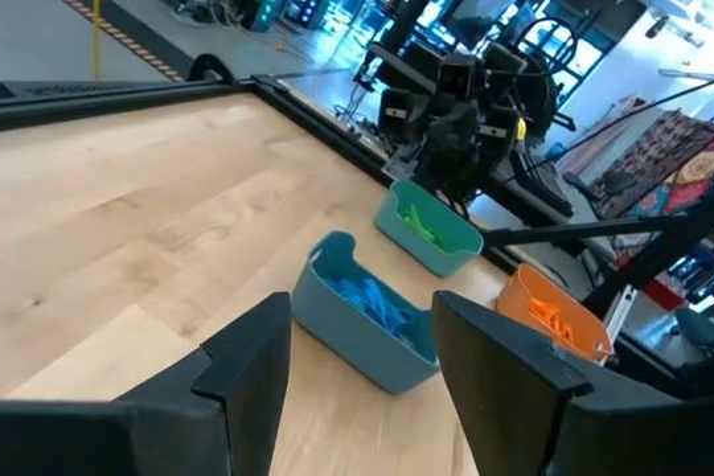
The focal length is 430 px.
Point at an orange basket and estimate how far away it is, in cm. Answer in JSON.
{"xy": [545, 306], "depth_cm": 65.1}
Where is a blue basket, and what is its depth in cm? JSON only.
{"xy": [398, 361], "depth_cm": 35.6}
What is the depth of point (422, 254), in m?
0.60
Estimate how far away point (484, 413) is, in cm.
7.9
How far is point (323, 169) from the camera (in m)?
0.68
